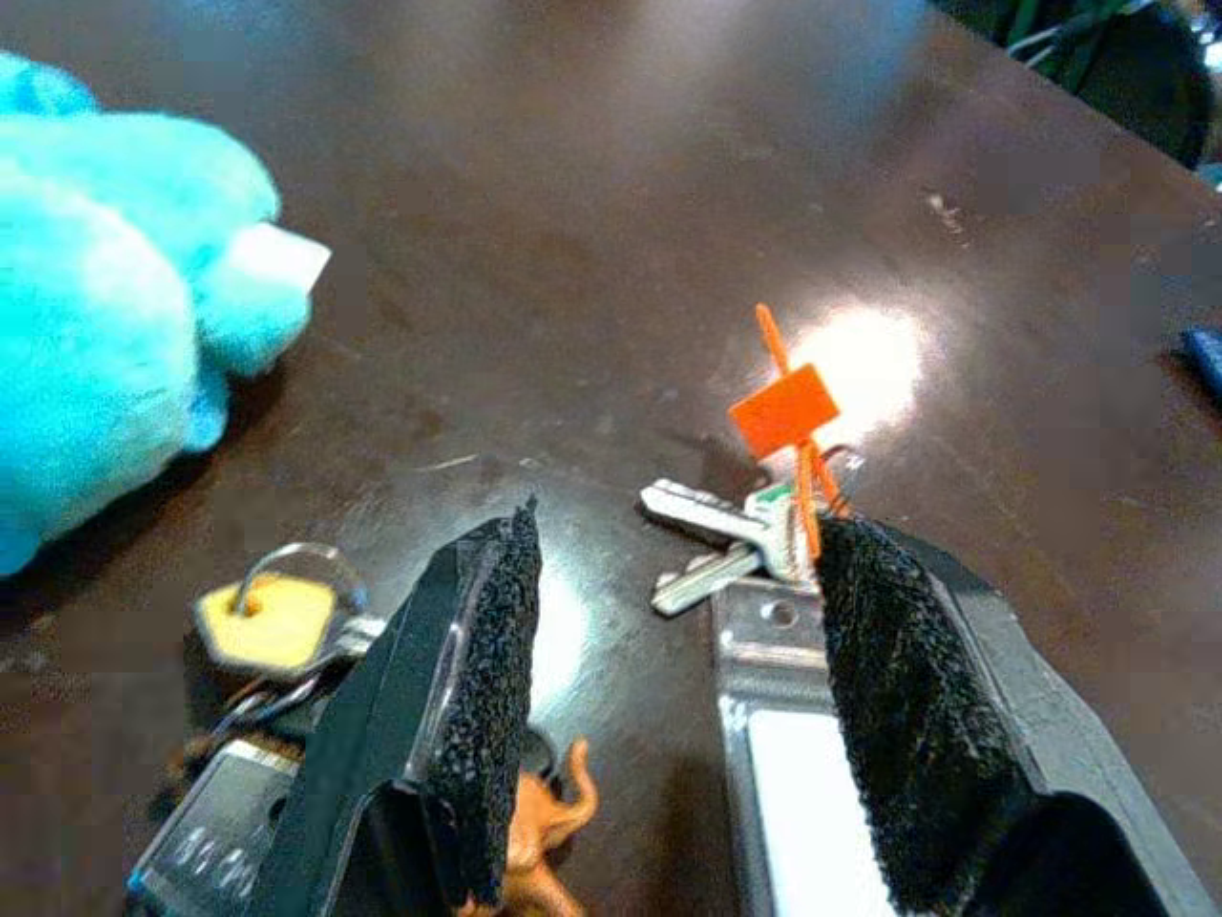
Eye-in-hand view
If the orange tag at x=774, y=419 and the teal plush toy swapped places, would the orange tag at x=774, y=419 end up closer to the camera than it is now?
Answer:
Yes.
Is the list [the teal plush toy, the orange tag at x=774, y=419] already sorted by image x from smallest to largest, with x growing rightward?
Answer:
Yes.
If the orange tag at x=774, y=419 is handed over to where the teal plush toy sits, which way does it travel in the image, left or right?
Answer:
Left.
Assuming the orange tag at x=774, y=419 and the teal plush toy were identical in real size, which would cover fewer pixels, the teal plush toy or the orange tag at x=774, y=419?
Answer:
The orange tag.
